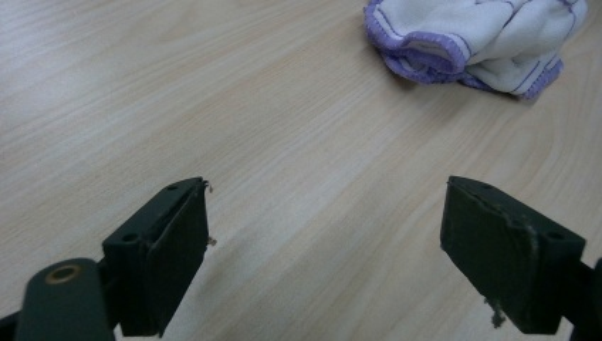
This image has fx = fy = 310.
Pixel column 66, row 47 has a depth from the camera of 0.16 meters.
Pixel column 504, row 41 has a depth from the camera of 0.16 meters.
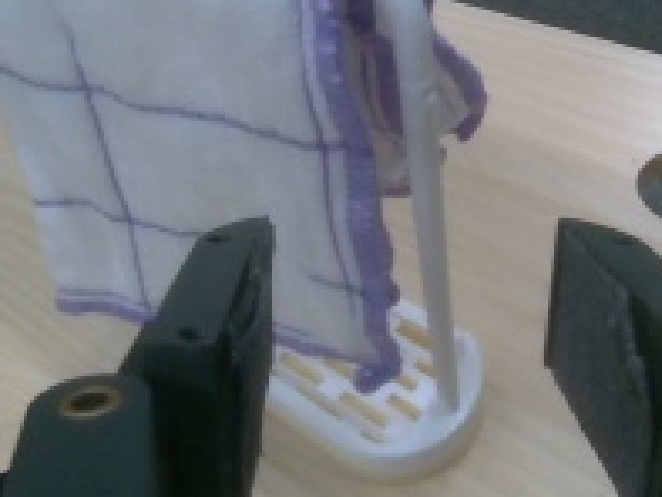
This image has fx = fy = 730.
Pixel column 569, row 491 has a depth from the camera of 0.25 meters.
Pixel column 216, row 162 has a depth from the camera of 0.18 meters.
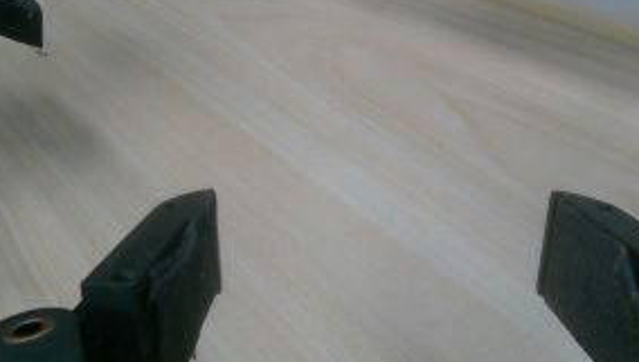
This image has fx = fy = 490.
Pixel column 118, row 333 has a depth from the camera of 0.07 meters.
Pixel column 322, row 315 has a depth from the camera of 0.18 meters.
